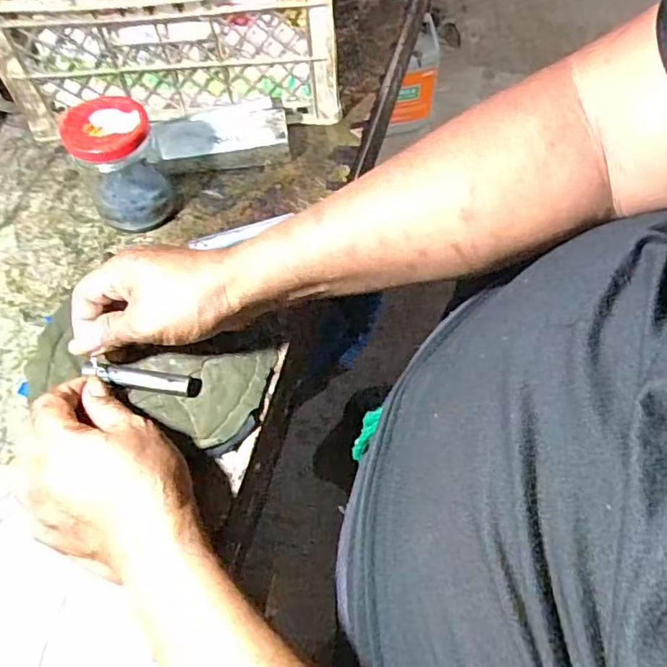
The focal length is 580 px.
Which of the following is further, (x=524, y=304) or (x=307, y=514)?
(x=307, y=514)

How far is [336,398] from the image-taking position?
1010mm

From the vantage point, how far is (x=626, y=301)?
0.25 m

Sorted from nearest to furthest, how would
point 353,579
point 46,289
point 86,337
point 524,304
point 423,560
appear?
point 423,560
point 524,304
point 353,579
point 86,337
point 46,289

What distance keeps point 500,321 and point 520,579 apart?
0.13 meters

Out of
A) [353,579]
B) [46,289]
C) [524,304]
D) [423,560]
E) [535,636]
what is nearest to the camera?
[535,636]

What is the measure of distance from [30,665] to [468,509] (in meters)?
0.27

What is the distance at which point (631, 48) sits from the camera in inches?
11.16

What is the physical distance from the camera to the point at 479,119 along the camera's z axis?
0.33m

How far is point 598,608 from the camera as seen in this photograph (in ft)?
0.66

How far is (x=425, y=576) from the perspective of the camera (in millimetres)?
263

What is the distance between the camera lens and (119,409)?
0.37 m

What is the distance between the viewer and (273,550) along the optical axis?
869 millimetres

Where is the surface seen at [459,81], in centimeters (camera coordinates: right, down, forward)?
(30.9, -61.6, 142.5)

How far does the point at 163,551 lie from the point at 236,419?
111 mm

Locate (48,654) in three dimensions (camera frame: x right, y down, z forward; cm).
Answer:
(-16.2, 18.3, 33.2)

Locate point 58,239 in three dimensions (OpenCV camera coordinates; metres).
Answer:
(-0.237, -0.081, 0.502)

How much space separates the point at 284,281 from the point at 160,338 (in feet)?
0.29

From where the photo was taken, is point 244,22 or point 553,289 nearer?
point 553,289

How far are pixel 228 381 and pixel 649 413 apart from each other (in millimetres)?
279

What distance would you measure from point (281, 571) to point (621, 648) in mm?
749

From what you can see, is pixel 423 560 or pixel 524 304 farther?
pixel 524 304

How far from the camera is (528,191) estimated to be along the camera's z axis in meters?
0.32
